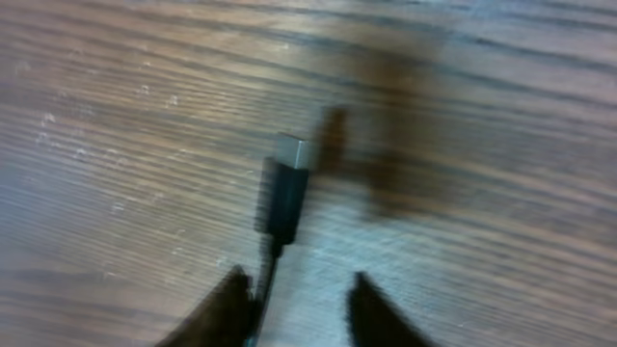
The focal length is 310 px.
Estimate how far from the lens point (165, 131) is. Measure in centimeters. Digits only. 12.5
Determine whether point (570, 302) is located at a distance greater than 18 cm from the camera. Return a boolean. false
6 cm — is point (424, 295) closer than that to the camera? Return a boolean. false
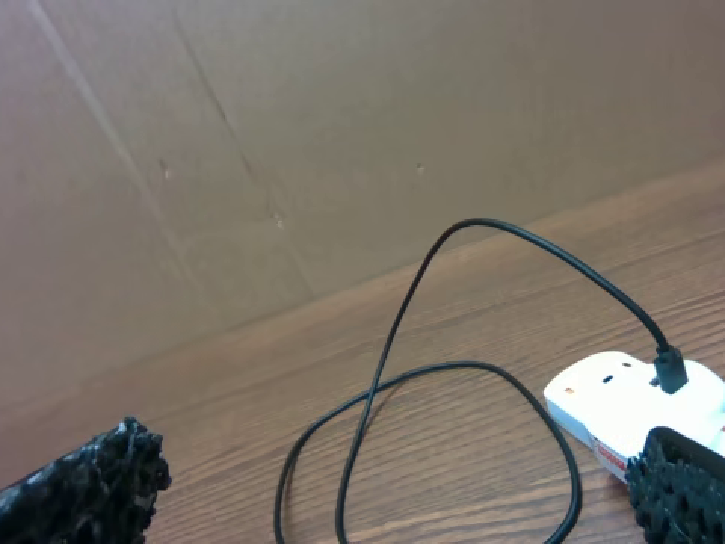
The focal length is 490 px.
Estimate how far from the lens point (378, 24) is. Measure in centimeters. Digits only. 53.5
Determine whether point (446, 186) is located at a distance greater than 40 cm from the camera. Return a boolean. true
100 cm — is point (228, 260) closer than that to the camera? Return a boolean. true
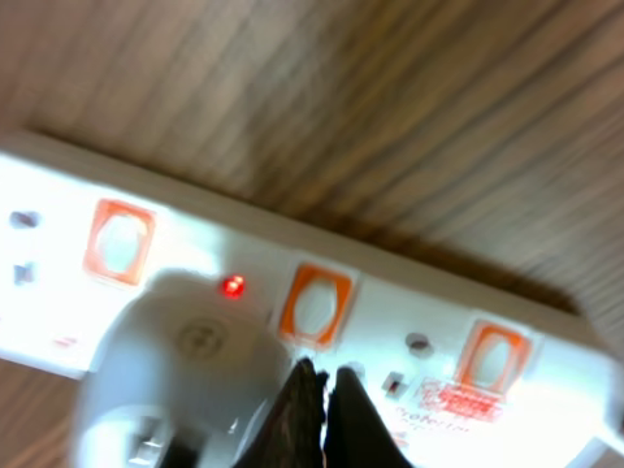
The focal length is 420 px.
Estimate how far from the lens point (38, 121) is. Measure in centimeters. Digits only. 12.5
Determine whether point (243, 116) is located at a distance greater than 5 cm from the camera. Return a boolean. true
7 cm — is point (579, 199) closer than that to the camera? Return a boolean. false
